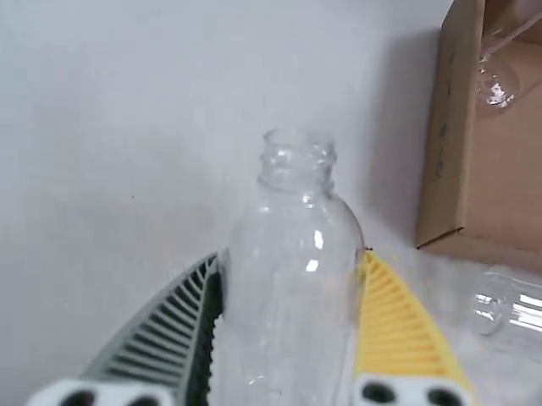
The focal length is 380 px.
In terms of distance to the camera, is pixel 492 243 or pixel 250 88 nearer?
pixel 492 243

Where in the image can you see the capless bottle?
[293, 212]

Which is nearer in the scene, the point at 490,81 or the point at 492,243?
the point at 492,243

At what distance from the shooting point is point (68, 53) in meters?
0.25

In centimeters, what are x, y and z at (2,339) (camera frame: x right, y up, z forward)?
(-14.0, -7.1, 19.9)

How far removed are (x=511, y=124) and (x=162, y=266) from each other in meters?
0.21

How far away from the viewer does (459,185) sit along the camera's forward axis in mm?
160

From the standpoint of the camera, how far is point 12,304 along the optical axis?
20.4 centimetres

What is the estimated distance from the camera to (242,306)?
0.394 feet

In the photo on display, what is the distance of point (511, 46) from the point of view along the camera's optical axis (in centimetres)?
23.7

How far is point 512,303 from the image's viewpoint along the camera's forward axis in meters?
0.19

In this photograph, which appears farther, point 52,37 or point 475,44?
point 52,37

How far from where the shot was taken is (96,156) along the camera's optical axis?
0.23 metres

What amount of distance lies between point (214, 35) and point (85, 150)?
0.11 meters

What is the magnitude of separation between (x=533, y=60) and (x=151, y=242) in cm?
25.4

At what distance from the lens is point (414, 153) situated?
21.7cm

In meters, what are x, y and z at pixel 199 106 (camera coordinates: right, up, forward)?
(-0.043, 0.059, 0.230)

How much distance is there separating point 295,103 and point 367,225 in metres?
0.08
